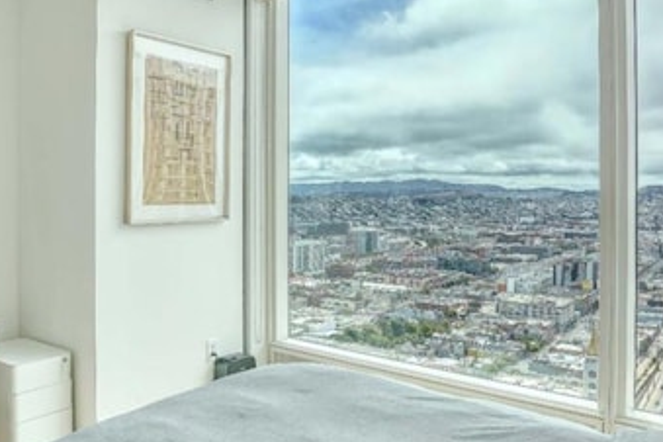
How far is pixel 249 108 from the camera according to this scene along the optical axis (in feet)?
12.2

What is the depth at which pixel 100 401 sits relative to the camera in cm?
294

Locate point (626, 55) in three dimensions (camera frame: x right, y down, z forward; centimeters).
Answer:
(121, -68, 255)

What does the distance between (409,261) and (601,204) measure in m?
1.06

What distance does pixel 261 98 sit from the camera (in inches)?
148

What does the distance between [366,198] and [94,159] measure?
147 centimetres

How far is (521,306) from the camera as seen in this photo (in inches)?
115

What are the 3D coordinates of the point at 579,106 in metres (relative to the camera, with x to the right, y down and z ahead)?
(1.09, -0.50, 2.72)

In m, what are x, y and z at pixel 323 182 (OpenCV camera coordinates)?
(-0.05, -0.23, 3.67)

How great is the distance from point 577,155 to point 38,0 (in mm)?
2817

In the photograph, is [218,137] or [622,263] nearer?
[622,263]

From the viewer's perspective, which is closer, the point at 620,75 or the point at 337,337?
the point at 620,75

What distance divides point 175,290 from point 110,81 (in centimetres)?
113

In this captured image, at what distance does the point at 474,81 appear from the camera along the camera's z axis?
10.0ft

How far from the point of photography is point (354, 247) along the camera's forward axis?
3.56m

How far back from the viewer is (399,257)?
339 cm

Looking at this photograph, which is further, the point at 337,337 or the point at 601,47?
the point at 337,337

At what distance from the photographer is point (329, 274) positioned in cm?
367

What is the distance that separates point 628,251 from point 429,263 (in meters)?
1.01

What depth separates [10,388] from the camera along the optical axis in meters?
2.80

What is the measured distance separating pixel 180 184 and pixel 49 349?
1.07m
